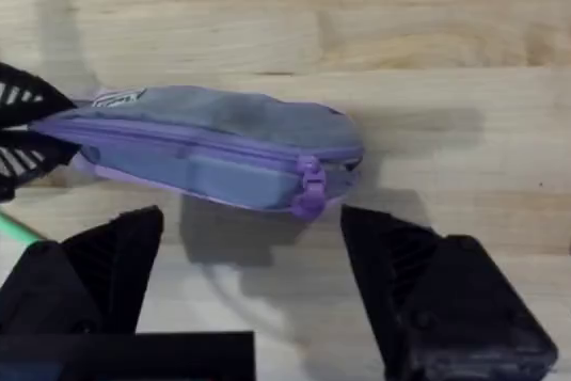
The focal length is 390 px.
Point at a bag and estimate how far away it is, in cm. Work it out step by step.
Pixel: (251, 151)
Opposite edges: (50, 116), (354, 169)
Size in the image = √((354 - 50)² + (169 - 116)²) = 309 px
True size ≈ 18.3 cm
Depth = focal length · true size / size in the image = 390 · 18.3 / 309 = 23.1 cm
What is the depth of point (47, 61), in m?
0.33
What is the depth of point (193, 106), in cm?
23.4
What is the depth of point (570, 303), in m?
0.29
